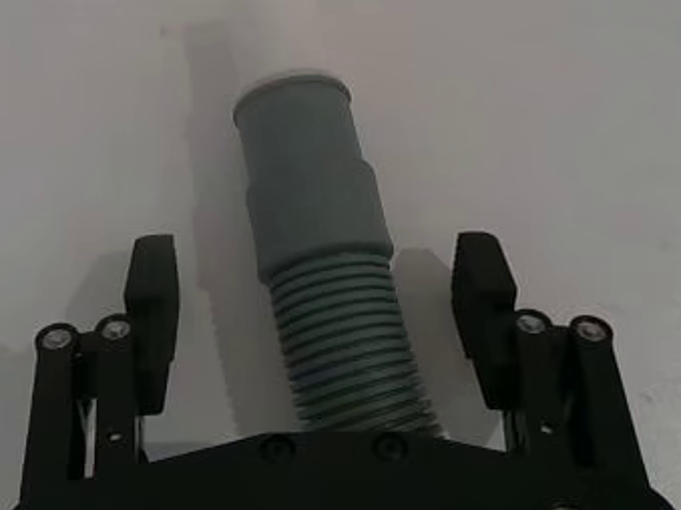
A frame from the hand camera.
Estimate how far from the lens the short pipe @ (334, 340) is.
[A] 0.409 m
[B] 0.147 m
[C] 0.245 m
[B]

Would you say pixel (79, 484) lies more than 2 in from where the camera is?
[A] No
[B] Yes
[B]

